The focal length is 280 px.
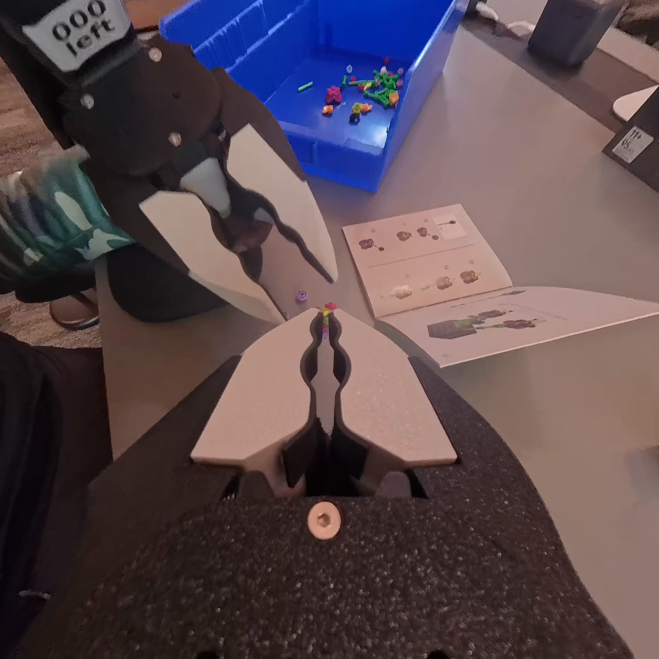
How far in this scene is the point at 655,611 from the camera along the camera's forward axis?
0.147 metres

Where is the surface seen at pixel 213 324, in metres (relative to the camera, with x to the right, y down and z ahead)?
(-0.094, -0.004, 0.224)

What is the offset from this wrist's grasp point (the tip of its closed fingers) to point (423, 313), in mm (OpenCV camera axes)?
(70, -4, 57)

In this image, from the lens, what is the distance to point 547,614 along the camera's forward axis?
40 mm

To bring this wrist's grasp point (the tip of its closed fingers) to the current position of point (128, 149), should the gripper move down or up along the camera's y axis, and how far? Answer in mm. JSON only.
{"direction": "up", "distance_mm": 80}

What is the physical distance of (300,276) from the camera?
0.792 feet

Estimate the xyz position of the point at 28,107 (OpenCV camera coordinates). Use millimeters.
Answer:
(-1792, -1322, 1647)

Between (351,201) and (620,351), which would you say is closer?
(620,351)

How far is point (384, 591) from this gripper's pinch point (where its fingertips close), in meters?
0.114

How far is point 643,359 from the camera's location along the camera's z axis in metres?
0.204

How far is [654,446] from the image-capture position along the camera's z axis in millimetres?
179

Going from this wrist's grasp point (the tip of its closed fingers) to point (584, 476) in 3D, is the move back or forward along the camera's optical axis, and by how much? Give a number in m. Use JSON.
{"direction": "forward", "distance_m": 0.029}

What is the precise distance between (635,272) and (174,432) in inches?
13.76

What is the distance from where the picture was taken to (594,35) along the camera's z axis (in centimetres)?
34.3

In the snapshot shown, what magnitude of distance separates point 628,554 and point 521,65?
544 mm

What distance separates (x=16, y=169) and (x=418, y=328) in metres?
2.225

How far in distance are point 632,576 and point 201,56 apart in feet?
1.645

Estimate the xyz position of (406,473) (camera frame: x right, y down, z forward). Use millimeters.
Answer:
(18, 33, 63)

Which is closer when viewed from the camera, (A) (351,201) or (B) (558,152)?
(A) (351,201)

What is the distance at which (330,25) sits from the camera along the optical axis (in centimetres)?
38.6

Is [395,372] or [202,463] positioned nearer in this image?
[202,463]

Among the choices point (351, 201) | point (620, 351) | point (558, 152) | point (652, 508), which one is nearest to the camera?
point (652, 508)

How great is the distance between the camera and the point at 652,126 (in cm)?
26.0

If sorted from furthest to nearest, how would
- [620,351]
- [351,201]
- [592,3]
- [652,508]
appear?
1. [592,3]
2. [351,201]
3. [620,351]
4. [652,508]

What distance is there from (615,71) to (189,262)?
588mm

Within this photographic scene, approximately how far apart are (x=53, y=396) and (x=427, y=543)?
10.65 inches

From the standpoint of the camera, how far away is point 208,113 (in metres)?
0.139
